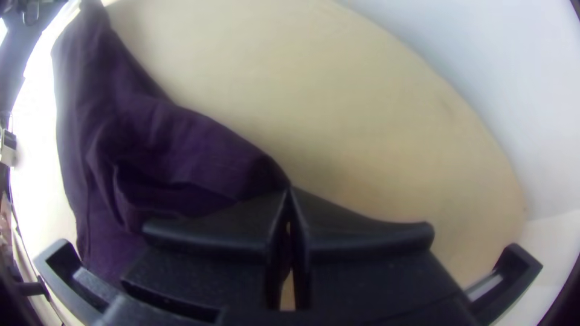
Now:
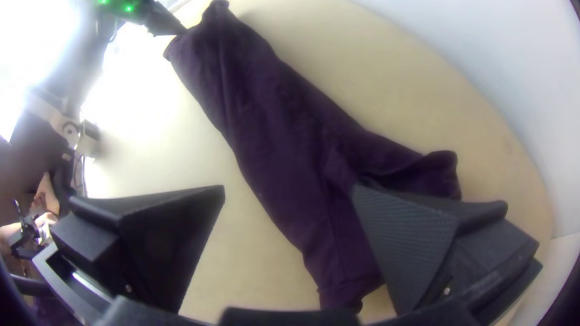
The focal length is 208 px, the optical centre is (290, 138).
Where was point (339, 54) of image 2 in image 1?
[177, 14]
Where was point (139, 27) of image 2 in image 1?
[52, 27]
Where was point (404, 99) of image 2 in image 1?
[242, 52]
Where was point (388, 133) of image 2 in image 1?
[205, 101]
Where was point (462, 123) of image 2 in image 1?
[349, 76]
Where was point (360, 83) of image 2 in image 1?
[187, 42]
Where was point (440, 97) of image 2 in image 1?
[309, 42]
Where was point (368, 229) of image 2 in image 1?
on the gripper
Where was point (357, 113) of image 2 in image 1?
[171, 80]
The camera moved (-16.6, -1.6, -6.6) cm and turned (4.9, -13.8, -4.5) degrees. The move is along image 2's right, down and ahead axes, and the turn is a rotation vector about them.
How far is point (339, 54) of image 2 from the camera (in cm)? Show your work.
In image 1: (177, 14)
Lens distortion: too large to triangulate
Estimated depth ≈ 32.4 cm
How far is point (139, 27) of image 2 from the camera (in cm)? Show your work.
In image 1: (52, 27)
Lens distortion: too large to triangulate
Estimated depth ≈ 52.8 cm
